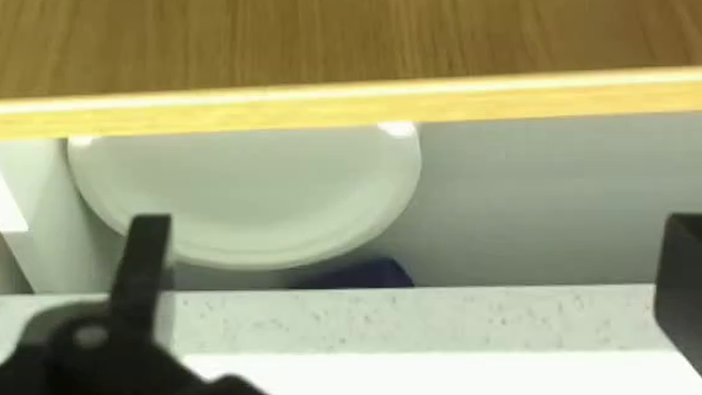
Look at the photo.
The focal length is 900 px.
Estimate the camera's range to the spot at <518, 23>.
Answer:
around 290 millimetres
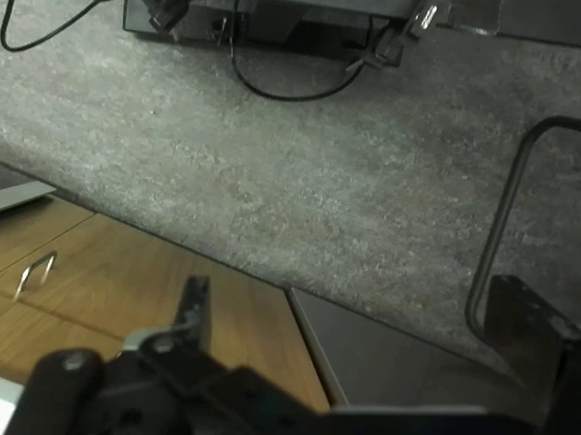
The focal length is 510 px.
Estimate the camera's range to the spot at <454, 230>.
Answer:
around 1321 millimetres
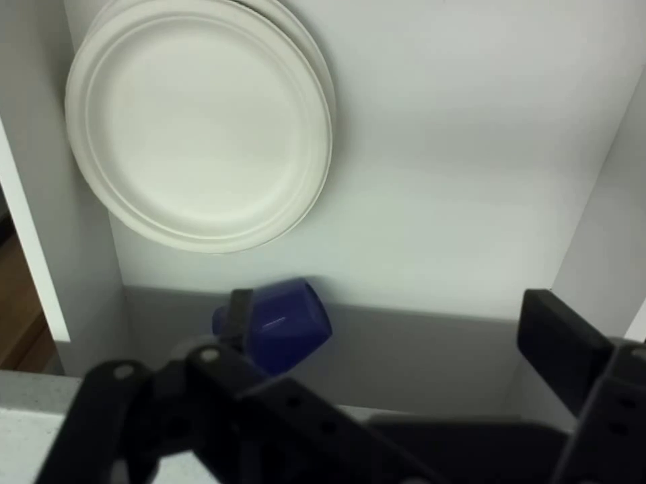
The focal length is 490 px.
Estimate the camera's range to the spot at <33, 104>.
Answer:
around 278 millimetres
